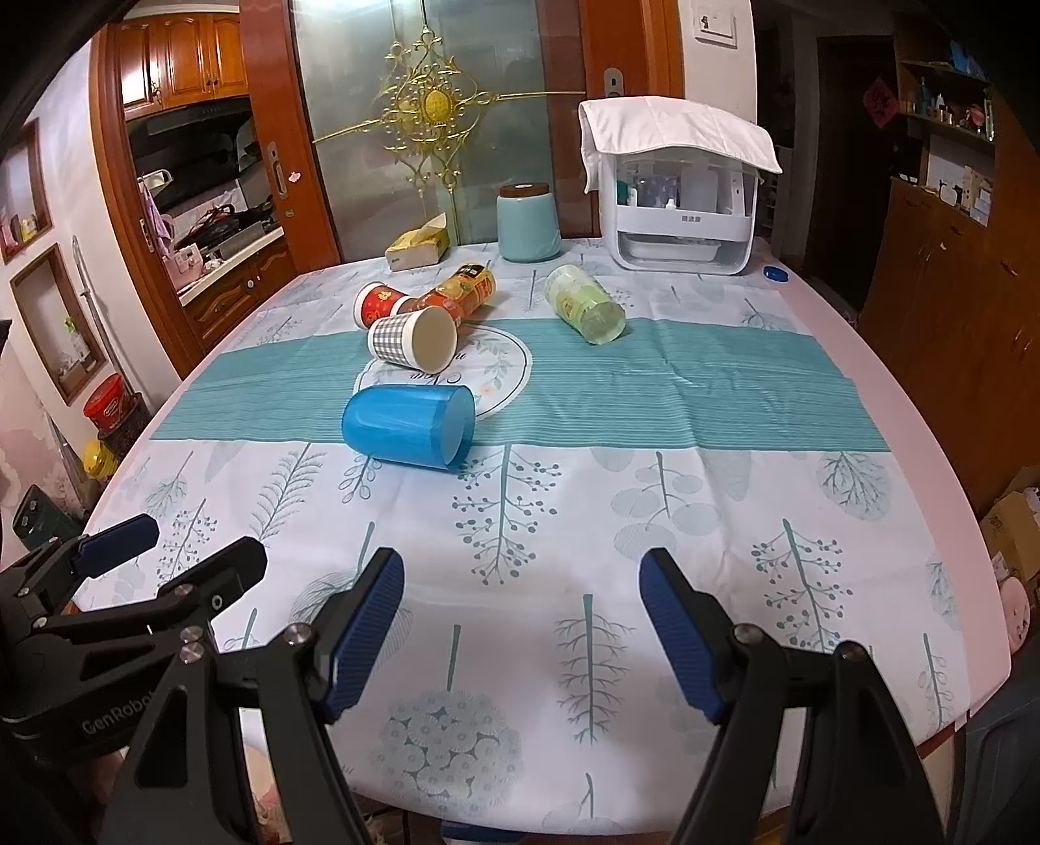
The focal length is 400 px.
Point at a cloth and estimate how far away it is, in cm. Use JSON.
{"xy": [521, 699], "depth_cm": 19.6}
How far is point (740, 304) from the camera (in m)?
0.50
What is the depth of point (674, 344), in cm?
42.9
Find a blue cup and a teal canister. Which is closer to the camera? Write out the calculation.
Blue cup: at (402, 424), depth ~ 29.4 cm
Teal canister: at (528, 230), depth ~ 59.9 cm
Comparison: 29.4 < 59.9
Closer to the camera: blue cup
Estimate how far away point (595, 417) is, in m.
0.35
